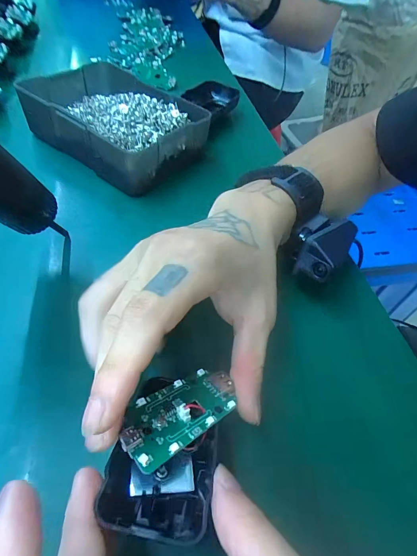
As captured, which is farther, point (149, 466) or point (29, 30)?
point (29, 30)

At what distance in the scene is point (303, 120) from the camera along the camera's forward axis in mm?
1511

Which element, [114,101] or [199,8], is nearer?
[114,101]

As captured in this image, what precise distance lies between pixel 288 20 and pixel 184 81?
0.896ft

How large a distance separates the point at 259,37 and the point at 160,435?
2.905ft

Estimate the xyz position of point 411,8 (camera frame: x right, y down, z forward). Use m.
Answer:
(0.765, -1.014, 1.168)

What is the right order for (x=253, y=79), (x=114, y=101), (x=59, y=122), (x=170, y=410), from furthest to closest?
(x=253, y=79), (x=114, y=101), (x=59, y=122), (x=170, y=410)

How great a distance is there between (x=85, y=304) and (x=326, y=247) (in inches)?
6.59

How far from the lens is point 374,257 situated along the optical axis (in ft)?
2.584

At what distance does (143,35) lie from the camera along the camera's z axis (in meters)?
0.518

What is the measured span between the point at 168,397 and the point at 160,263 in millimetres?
70

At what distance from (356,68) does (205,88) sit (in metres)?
0.993

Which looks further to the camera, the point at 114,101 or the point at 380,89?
the point at 380,89

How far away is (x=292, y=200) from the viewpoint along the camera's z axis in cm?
21.6

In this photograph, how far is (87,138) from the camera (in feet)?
0.907

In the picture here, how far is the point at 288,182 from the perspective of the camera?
223mm

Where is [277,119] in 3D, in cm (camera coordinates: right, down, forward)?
(20.4, -47.3, 92.3)

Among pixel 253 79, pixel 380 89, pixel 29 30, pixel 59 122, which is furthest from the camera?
pixel 380 89

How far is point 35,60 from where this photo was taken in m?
0.487

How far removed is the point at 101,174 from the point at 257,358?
22.6cm

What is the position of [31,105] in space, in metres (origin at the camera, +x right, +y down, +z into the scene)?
(-0.166, -0.162, 0.292)

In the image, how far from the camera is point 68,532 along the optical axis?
107 mm

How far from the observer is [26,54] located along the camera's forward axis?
472mm
